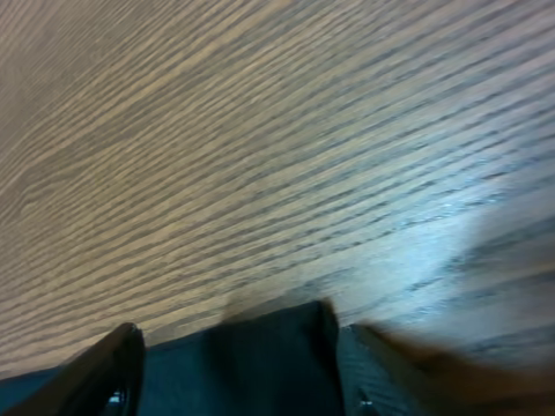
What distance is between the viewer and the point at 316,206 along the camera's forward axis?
113mm

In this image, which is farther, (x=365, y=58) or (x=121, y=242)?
(x=121, y=242)

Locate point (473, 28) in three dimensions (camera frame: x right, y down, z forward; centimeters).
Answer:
(4.9, -4.5, 9.9)

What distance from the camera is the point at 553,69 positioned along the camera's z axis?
0.09 m

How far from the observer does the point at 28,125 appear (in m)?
0.20

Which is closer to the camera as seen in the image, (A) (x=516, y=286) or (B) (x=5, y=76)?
(A) (x=516, y=286)

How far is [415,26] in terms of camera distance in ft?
0.35

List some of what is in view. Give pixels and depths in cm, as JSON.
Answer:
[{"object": "black fabric", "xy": [219, 376], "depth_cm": 12.1}]

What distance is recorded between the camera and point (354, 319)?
103 mm

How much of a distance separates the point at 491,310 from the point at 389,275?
0.91 inches

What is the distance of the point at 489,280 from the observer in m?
0.09

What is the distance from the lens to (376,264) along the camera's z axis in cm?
10.2

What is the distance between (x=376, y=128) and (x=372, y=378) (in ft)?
0.21

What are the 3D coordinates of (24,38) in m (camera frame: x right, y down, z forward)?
(-0.159, -0.107, 0.219)

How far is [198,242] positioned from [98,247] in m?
0.06

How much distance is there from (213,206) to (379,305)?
0.06 meters

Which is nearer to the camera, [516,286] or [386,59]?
[516,286]

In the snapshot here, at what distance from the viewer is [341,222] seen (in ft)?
0.35
